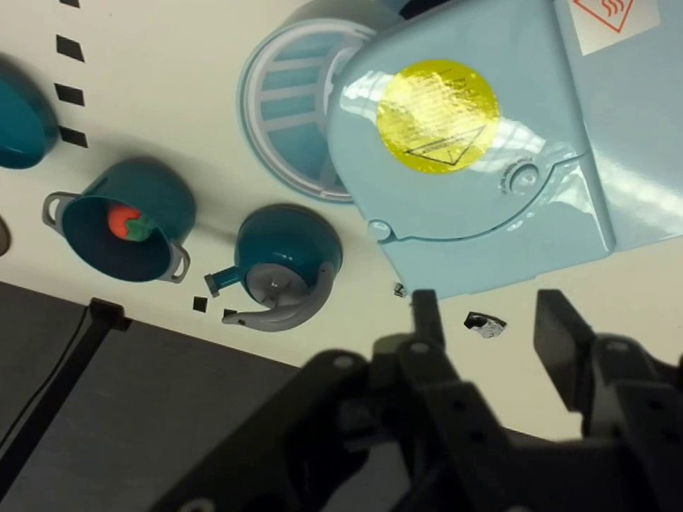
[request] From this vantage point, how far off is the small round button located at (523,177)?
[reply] 28.5 cm
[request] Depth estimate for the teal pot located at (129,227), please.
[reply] 58.5 cm
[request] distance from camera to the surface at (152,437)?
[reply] 132.4 cm
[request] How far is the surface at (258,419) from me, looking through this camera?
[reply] 10.3 cm
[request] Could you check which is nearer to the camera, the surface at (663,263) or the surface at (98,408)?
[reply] The surface at (663,263)
